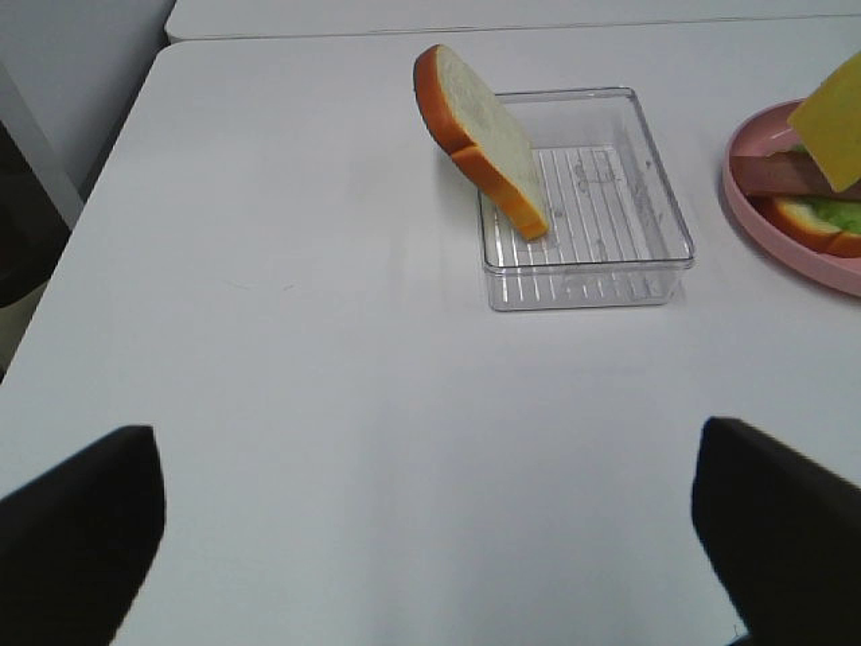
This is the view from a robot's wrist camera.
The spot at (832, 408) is 0.0 inches above the table.
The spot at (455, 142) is 3.6 inches above the table.
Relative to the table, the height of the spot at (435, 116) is 4.2 inches.
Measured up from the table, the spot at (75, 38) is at 2.7 inches.
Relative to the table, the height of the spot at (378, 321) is 0.0 inches.
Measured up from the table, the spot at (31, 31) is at 4.0 inches.
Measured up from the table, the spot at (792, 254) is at 0.8 inches.
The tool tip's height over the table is 9.5 inches.
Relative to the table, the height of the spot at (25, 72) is 3.3 inches.
